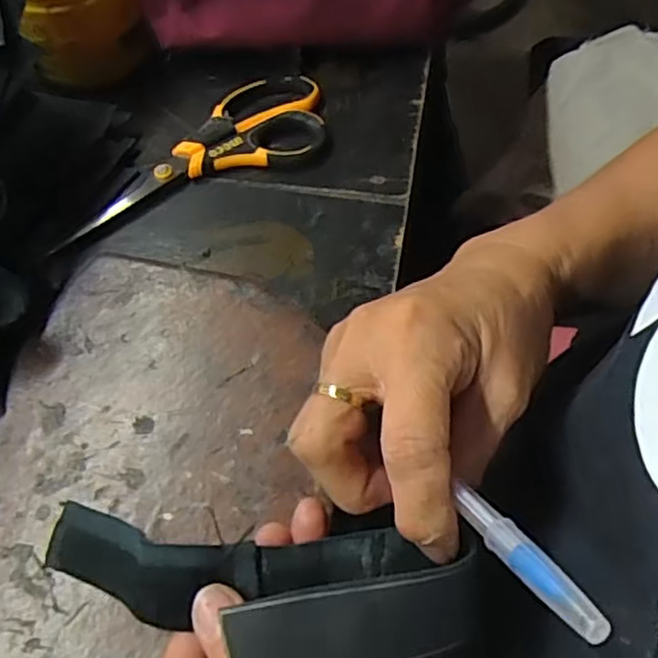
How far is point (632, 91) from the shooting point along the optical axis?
0.69 meters

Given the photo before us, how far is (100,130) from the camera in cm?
42.9

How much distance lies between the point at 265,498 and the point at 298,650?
95mm

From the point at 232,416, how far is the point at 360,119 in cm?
23.8

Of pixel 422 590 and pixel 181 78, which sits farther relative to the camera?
pixel 181 78

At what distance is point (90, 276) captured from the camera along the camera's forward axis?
36.8cm

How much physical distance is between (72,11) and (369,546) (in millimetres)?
386

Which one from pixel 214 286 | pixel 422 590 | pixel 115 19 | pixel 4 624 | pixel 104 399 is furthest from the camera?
pixel 115 19

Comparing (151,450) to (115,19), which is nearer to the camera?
(151,450)

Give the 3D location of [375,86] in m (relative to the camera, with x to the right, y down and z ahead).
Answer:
(0.033, -0.171, 0.467)

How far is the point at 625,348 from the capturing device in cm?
24.3

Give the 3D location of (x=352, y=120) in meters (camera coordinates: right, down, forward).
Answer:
(0.016, -0.142, 0.452)

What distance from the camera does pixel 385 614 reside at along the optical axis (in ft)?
0.69

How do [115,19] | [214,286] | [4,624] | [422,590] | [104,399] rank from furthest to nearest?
1. [115,19]
2. [214,286]
3. [104,399]
4. [4,624]
5. [422,590]

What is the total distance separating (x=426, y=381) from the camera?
0.22 m

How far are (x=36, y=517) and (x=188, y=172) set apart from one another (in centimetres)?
22.8

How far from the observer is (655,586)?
20.4 cm

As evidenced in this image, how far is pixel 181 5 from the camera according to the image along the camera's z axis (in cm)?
44.4

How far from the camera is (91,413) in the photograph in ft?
1.05

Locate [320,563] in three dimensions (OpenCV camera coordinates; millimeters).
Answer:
(-3, 81, 238)

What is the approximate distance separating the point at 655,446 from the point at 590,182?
157mm

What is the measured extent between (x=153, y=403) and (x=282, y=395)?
0.06m

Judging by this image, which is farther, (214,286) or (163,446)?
(214,286)
